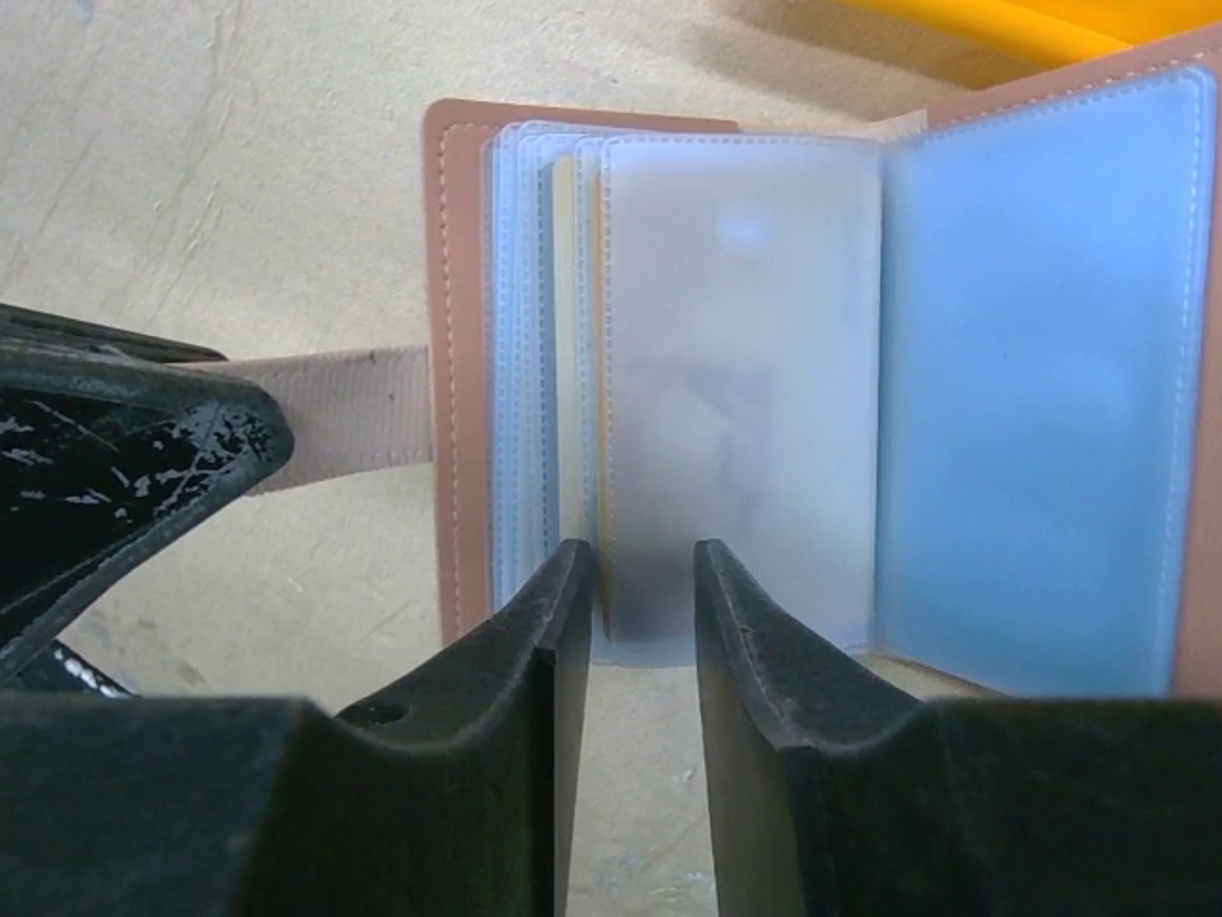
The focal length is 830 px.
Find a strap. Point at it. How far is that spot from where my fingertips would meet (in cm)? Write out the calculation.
Where the fingertips would meet: at (642, 557), depth ≈ 15.0 cm
Strap: at (352, 392), depth ≈ 13.2 cm
Ahead = object depth − fingertip depth = 13.2 − 15.0 = -1.8 cm
Right of the fingertips ≈ -4.6 cm
Down from the fingertips ≈ -2.8 cm
Distance = √(ahead² + right² + down²) = √((-1.8)² + (-4.6)² + (-2.8)²) = 5.7 cm
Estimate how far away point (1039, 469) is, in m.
0.132
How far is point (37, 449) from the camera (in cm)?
9.3
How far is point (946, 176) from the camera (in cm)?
13.9
